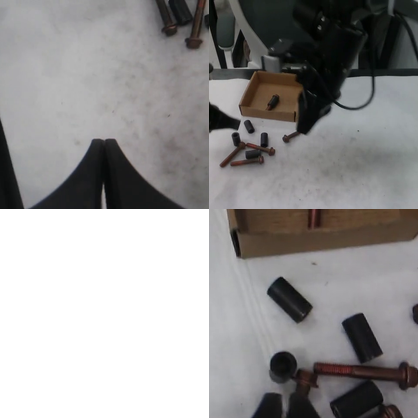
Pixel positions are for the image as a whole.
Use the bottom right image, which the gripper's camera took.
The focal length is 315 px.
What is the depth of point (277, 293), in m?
0.235
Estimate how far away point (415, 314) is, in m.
0.243
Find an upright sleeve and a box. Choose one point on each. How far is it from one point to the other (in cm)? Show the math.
Upright sleeve: pixel (282, 367), depth ≈ 20.5 cm
Box: pixel (332, 239), depth ≈ 24.4 cm
Gap across the image ≈ 10.1 cm
Depth gap = 24.4 − 20.5 = 3.9 cm
Total distance = √(gap across the image² + depth gap²) = √(10.1² + 3.9²) = 10.8 cm
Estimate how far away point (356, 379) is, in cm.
23.7
